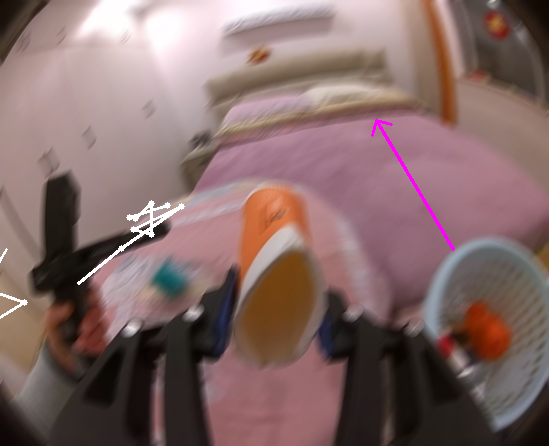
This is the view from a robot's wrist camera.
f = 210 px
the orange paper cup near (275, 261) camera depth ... 7.6 centimeters
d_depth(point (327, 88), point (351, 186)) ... 81.3 centimeters
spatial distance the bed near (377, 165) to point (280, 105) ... 104.8 centimeters
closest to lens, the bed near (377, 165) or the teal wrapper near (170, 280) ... The teal wrapper
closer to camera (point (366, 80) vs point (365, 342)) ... Point (365, 342)
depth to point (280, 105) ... 146.7 centimeters
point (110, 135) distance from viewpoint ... 110.1 centimeters
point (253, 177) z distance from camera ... 94.3 centimeters
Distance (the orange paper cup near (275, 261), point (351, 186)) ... 67.9 centimeters
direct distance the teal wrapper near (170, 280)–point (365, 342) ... 27.3 centimeters
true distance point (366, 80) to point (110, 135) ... 236.4 centimeters
